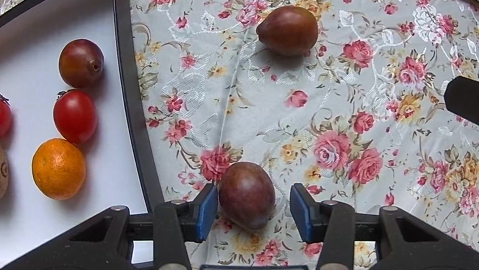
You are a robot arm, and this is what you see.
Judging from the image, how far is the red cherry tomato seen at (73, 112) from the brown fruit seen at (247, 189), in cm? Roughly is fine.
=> 12
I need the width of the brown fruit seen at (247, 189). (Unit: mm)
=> 35
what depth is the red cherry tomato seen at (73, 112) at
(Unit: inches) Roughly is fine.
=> 6
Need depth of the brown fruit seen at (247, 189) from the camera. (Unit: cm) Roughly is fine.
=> 15
